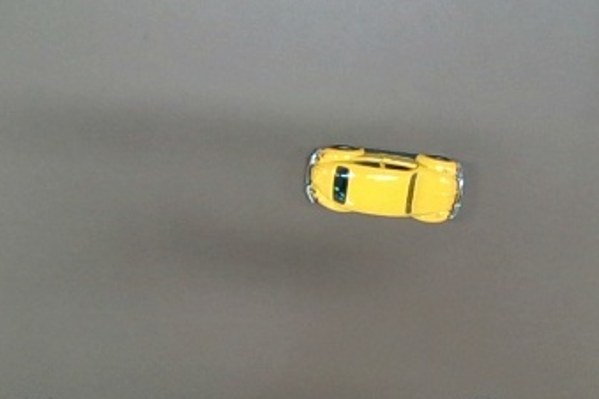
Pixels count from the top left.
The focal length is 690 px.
Operator: Let's figure out how wide the car is. No need to be exact.
Robot: 5 cm.
Operator: Report the longest visible dimension of the car. No need to be exact.
Robot: 11 cm.
Operator: Depth reading at the car? No need to be exact.
Robot: 48 cm.
